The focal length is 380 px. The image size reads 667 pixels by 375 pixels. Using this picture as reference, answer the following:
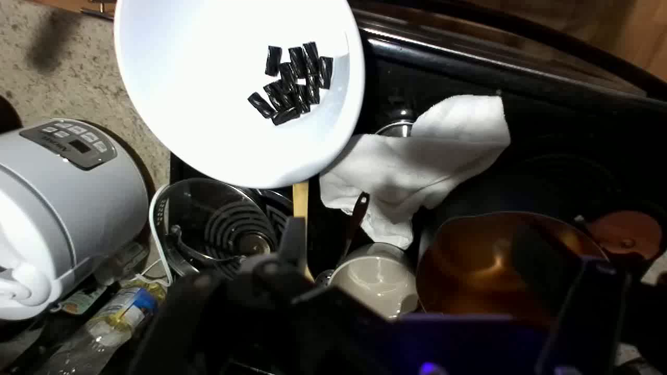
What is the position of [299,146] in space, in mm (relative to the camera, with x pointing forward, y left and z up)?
(485, 47, 54)

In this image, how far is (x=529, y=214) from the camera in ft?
1.309

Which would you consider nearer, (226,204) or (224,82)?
(224,82)

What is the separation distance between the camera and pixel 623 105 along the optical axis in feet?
1.544

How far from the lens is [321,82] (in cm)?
50.2

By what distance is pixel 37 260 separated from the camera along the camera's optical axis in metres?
0.510

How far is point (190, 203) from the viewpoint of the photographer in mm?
649

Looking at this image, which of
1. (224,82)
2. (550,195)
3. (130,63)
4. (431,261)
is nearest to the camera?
(130,63)

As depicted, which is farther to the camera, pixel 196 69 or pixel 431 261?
pixel 431 261

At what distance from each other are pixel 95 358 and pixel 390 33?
0.668 meters

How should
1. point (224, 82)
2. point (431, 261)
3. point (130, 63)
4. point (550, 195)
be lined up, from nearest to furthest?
1. point (130, 63)
2. point (550, 195)
3. point (224, 82)
4. point (431, 261)

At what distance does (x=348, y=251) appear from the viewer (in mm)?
649

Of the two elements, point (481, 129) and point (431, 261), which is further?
point (431, 261)

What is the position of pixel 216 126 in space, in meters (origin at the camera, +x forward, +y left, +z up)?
(0.509, 0.160, 0.083)

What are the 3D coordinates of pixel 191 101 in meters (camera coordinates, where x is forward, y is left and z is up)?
(0.492, 0.187, 0.112)

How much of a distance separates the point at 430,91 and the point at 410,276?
0.945 feet

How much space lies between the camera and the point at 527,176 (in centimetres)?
51.6

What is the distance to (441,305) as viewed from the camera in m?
0.559

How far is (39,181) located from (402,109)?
49.5 cm

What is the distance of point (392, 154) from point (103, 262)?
0.557m

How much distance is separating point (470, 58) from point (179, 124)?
371 mm

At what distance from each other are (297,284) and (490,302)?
54.8cm

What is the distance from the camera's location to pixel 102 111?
0.662 metres
